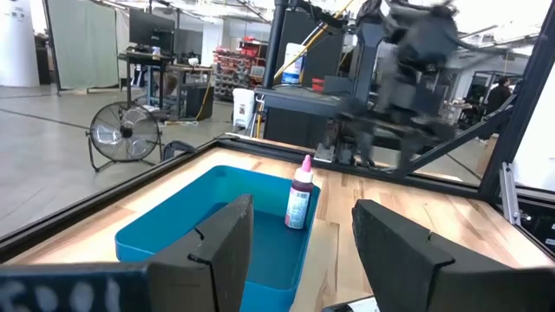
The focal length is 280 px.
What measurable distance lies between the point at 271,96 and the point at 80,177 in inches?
64.08

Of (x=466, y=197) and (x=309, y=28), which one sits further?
(x=309, y=28)

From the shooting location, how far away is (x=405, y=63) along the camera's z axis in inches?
15.61

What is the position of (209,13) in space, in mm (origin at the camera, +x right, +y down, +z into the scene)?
(-987, -2041, 3910)

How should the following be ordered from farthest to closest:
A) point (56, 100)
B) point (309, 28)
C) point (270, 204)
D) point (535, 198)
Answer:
point (56, 100), point (309, 28), point (535, 198), point (270, 204)

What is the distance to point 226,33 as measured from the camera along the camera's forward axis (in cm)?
402.3

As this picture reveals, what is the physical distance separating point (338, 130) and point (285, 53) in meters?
0.66

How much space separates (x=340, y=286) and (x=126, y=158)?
7.117ft

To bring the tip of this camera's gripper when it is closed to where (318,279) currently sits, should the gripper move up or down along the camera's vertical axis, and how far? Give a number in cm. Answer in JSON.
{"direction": "down", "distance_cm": 12.9}

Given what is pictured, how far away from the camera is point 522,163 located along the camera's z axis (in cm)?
63.2

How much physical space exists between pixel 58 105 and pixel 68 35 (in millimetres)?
1793

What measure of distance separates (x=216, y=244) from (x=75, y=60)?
2.46m

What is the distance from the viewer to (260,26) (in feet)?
13.05

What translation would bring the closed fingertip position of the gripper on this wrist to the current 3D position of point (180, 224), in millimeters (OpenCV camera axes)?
(-143, 68, 265)

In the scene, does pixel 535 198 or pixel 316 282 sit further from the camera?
pixel 535 198

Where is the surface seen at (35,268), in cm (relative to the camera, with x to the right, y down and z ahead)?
(-3.0, 1.4, 3.4)

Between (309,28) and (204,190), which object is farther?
(309,28)

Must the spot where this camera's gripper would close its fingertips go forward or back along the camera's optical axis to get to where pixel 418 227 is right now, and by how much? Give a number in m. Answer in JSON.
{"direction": "back", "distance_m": 0.031}

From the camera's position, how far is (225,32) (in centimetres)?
401.8

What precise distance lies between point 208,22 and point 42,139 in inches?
102.68

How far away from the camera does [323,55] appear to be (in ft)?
4.49

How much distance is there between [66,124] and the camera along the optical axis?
2.73 m

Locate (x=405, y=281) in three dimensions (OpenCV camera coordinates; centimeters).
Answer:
(3.2, 3.1, 7.1)

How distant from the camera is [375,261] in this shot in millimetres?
87

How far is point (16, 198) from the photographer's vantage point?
1.57m

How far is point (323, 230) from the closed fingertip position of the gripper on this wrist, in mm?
357

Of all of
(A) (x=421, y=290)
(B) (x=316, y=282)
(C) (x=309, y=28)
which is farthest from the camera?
(C) (x=309, y=28)
